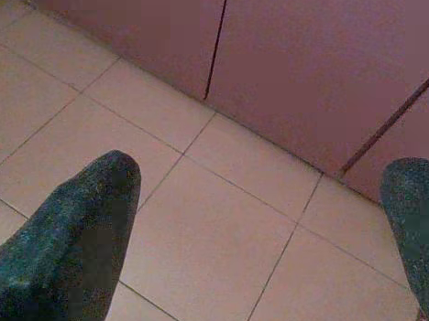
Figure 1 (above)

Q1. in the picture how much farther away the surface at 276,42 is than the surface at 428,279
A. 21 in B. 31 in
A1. A

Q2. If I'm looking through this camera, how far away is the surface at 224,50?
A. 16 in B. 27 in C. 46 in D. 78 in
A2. B

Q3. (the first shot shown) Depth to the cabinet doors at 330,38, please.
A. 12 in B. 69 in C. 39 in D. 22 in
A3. D

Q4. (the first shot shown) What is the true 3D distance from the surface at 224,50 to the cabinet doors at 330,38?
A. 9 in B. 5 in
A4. A

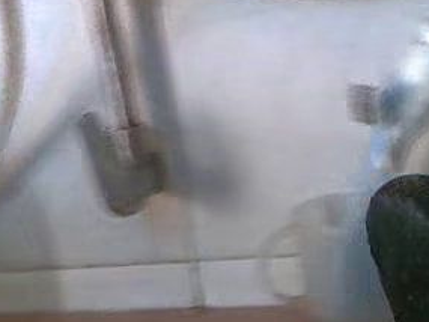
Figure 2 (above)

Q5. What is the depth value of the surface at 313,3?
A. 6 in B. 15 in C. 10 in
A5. B

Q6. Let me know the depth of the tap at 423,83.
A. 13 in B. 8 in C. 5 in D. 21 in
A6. A

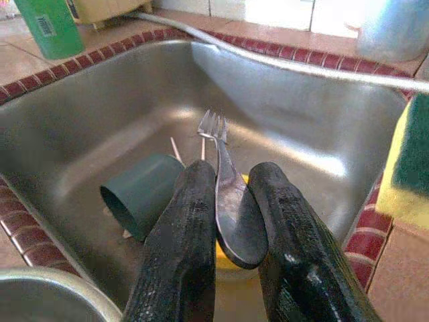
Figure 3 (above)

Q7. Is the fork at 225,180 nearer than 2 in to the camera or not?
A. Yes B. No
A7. B

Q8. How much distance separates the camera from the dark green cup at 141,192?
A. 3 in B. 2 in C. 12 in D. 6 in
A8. C

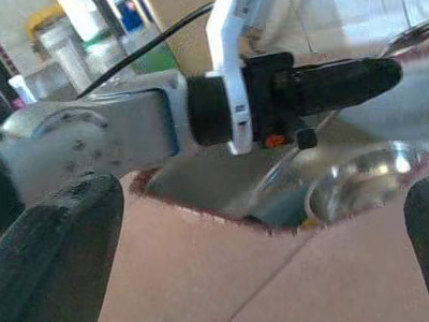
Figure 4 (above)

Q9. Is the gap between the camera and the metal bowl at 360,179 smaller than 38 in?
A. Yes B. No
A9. A

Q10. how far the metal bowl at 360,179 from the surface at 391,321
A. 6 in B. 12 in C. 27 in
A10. B

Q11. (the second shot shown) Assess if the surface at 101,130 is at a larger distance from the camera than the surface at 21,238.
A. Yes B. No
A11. B

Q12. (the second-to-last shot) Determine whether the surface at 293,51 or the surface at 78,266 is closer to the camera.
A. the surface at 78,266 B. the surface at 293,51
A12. A

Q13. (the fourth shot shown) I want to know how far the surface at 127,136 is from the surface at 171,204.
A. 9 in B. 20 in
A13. A

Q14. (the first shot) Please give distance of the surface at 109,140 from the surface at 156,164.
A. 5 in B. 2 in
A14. A

